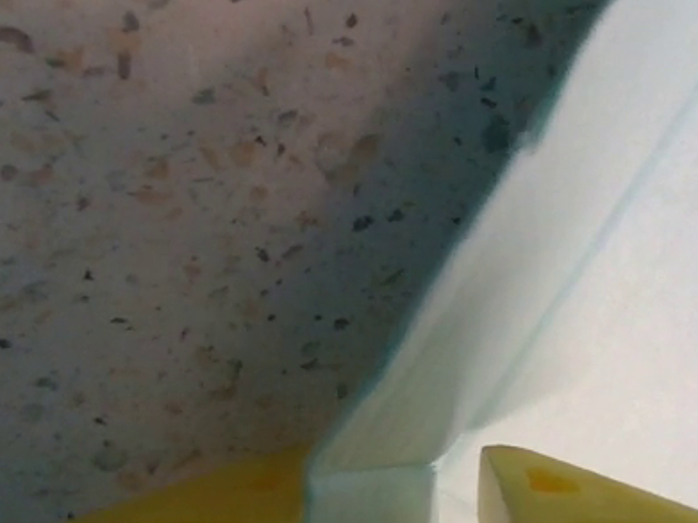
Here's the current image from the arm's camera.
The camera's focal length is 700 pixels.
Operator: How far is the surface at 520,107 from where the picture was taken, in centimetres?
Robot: 9.5
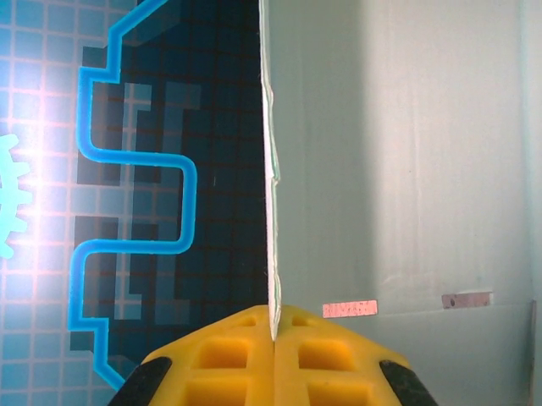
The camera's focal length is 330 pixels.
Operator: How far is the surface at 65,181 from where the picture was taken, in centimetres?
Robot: 41.6
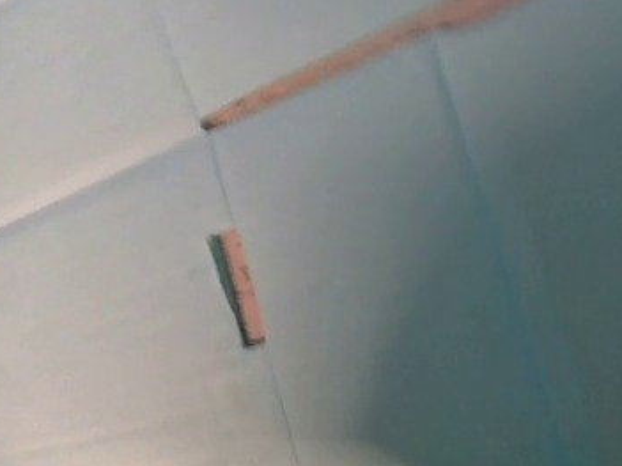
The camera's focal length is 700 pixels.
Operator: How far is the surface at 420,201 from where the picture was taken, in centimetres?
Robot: 10.7
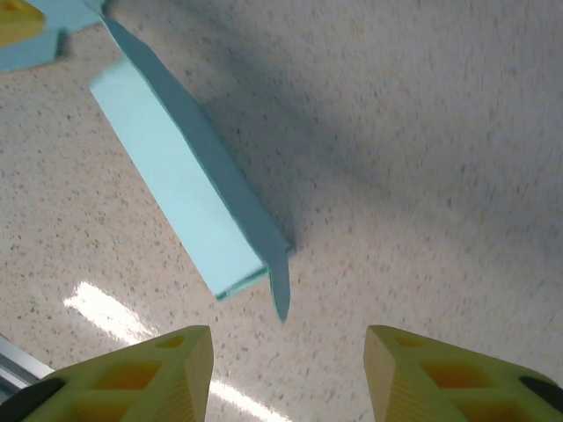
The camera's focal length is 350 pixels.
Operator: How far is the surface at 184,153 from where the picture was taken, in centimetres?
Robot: 19.1
